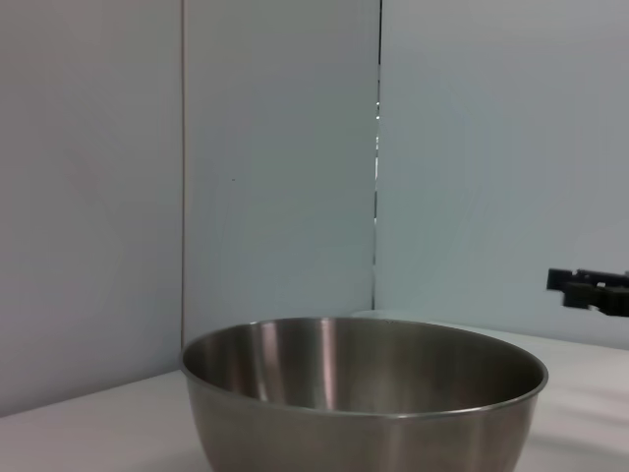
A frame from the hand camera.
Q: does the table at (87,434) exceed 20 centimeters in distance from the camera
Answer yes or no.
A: yes
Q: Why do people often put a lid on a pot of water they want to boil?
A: A lid traps heat so the water boils sooner.
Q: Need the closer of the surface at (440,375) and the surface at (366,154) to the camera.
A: the surface at (440,375)
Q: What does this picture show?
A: A shiny metal bowl sits on a white surface in front of pale panels, with part of a dark gripper-like object at the right edge.
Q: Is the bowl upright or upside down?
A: The bowl is upright.
